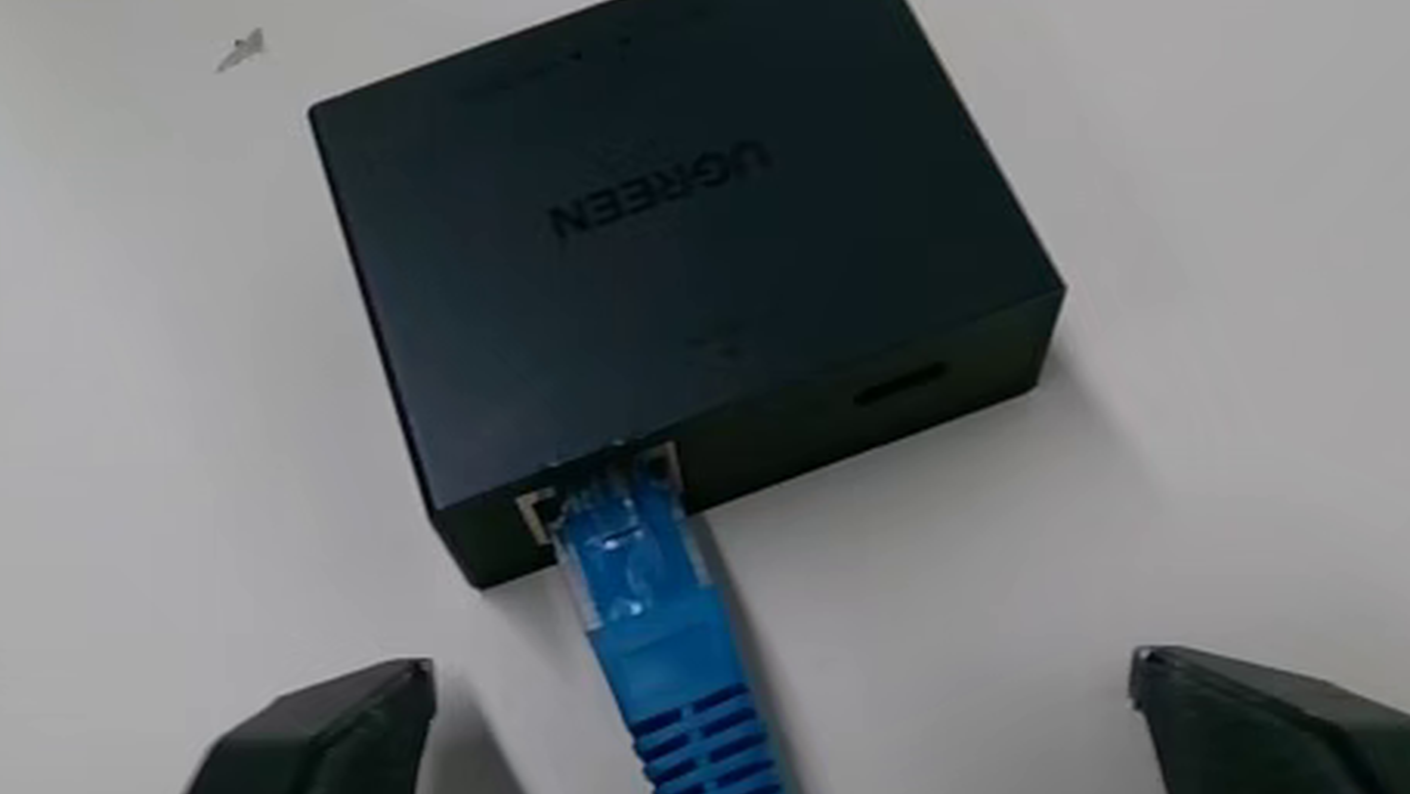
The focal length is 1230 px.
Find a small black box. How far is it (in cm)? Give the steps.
Location: (703, 214)
Edge pixels: (385, 351), (978, 138)
Apparent size = sqrt((978 - 385)^2 + (351 - 138)^2) = 630 px
Physical size ≈ 5.2 cm
Depth = focal length * physical size / apparent size = 1230 * 5.2 / 630 = 10.2 cm
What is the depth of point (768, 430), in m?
0.101
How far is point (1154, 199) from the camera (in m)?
0.117
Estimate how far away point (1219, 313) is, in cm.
11.3
